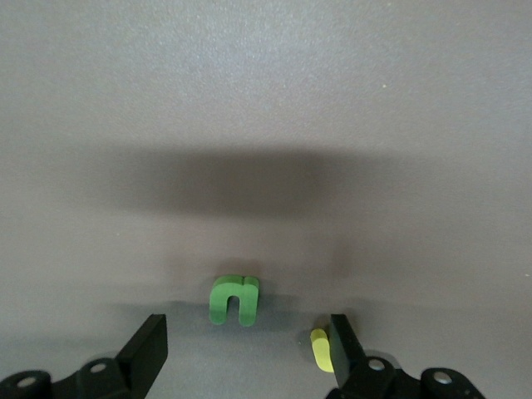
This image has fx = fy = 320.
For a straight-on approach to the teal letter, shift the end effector 0.4 inches left and 0.9 inches up.
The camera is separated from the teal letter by 6.1 inches.
